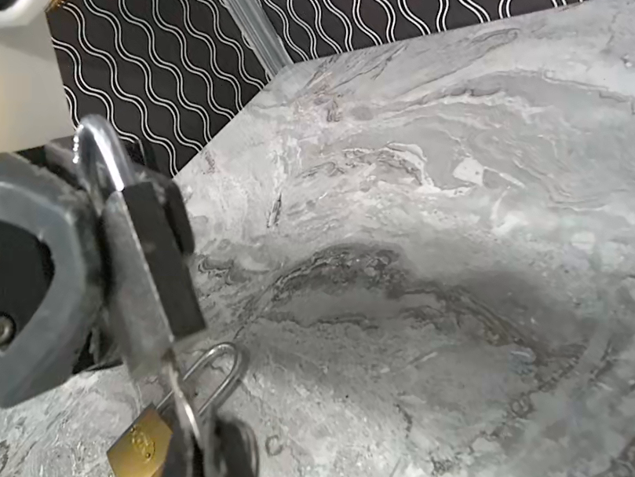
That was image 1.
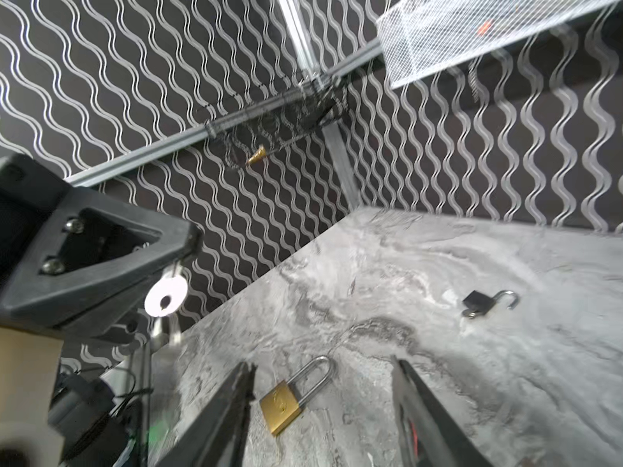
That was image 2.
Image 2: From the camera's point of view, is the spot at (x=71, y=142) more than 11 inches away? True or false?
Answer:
True.
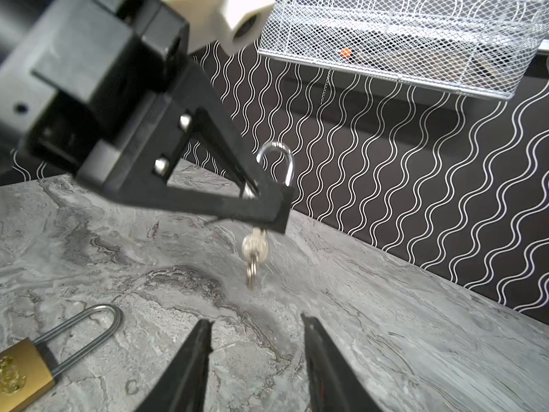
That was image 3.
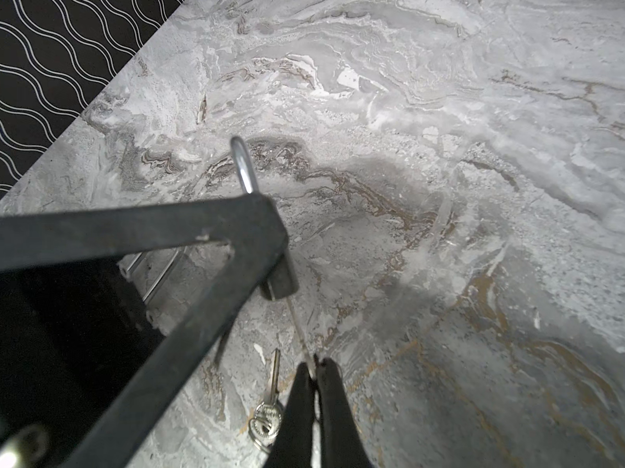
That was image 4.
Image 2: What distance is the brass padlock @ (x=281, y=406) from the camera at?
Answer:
Relative to the camera, the brass padlock @ (x=281, y=406) sits at a depth of 14.4 inches.
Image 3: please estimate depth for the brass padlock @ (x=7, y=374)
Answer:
The camera's distance to the brass padlock @ (x=7, y=374) comes out to 7.2 inches.
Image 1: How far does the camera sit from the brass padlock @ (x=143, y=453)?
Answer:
The estimated depth of the brass padlock @ (x=143, y=453) from the camera is 14.1 inches.
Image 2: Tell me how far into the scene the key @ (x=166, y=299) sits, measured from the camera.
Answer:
The range from the camera to the key @ (x=166, y=299) is 4.9 inches.
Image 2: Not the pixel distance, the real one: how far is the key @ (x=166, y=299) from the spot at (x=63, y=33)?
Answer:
The vector from the key @ (x=166, y=299) to the spot at (x=63, y=33) has a length of 27.8 inches.
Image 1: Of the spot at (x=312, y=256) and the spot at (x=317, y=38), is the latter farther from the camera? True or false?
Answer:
True.
